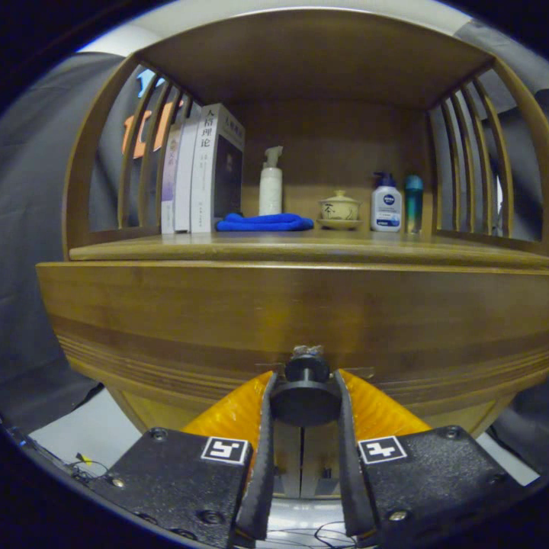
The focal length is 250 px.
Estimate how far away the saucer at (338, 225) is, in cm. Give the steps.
Physical size ≈ 7.1 cm
Edges: (319, 224), (358, 225)
Size in pixels = √((358 - 319)² + (225 - 224)²) = 39 px
Distance = focal length × physical size / size in pixels = 250 × 7.1 / 39 = 45.5 cm
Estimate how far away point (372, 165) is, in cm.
45.6
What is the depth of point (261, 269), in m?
0.141
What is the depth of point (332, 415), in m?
0.101
